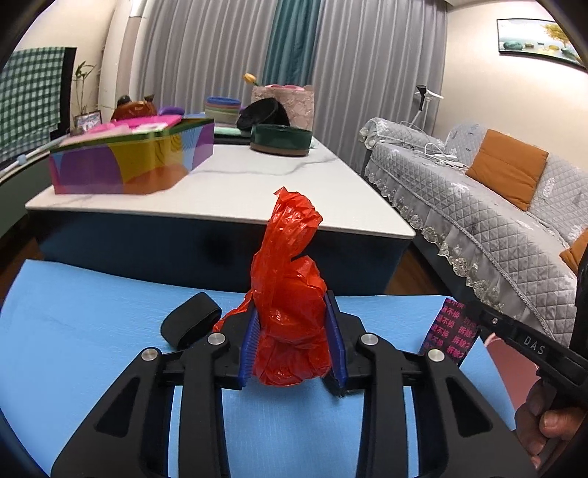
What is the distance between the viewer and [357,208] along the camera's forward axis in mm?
276

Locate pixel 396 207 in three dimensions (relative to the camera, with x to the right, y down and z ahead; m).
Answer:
(0.550, -0.174, 1.130)

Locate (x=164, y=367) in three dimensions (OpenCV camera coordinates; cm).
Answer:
(-4.6, 4.5, 6.1)

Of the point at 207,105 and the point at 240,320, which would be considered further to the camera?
the point at 207,105

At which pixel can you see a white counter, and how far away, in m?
(239, 183), 0.285 m

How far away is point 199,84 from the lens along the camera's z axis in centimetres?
151.3

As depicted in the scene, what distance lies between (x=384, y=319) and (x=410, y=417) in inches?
5.04

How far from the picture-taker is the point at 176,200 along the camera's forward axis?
223 millimetres

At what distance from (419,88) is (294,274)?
2291 mm

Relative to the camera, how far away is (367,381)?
61mm

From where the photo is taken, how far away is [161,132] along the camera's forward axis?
7.98 inches

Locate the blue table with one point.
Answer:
(85, 331)

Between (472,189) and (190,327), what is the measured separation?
3.362 feet

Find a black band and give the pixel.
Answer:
(191,325)

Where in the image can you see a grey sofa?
[495, 228]

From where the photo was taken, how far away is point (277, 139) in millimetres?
463

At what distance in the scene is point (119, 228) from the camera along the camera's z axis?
0.20m

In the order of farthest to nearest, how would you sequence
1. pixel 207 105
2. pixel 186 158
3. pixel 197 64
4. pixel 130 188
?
pixel 197 64
pixel 207 105
pixel 186 158
pixel 130 188

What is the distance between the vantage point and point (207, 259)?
0.23 meters

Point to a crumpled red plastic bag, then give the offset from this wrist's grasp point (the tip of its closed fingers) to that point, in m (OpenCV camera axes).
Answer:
[290,316], offset (-0.002, 0.003, -0.022)

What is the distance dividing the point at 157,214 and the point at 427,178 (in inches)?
40.66

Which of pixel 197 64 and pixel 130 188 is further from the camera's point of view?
pixel 197 64
